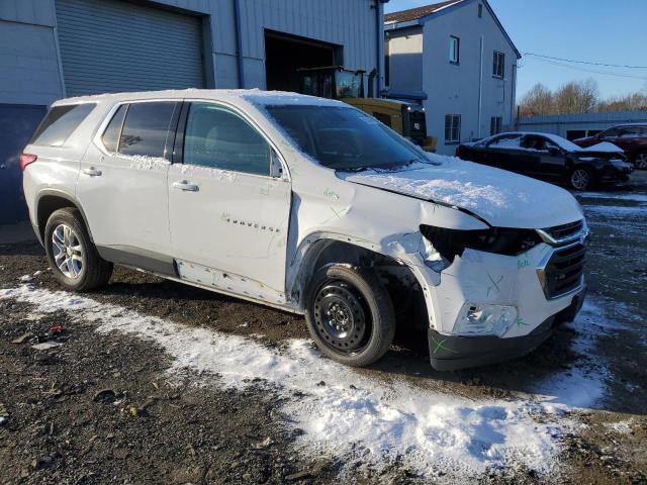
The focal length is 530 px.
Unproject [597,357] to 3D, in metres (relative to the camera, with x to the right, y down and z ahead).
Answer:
(2.00, 0.84, 3.86)

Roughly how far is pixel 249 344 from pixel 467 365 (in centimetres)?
170

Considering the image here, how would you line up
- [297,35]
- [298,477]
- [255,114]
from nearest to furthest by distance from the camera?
[298,477] → [255,114] → [297,35]

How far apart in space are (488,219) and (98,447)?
2.49 metres

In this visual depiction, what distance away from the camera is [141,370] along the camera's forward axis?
12.2ft

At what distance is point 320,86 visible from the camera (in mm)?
14180

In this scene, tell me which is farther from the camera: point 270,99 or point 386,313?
point 270,99

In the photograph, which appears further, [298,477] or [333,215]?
[333,215]

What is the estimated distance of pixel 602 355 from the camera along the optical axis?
12.8 ft

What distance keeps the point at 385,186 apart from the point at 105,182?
2.68 metres

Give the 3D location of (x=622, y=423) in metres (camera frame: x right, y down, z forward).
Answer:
(1.70, 1.03, 3.02)

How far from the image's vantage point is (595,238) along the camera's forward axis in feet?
25.9

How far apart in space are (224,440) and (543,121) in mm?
37810

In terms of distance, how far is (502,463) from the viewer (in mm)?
2682

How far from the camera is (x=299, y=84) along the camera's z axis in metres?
15.0

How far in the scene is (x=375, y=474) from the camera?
2.61 metres

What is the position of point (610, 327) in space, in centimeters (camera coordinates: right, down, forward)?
(237, 71, 439)

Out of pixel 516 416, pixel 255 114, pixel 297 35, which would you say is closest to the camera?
pixel 516 416

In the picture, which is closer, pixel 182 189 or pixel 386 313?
pixel 386 313

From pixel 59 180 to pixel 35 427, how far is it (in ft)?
9.10

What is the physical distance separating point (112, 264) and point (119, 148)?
1280 mm

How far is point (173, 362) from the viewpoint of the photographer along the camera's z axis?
3840mm

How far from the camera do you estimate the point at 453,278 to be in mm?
3053
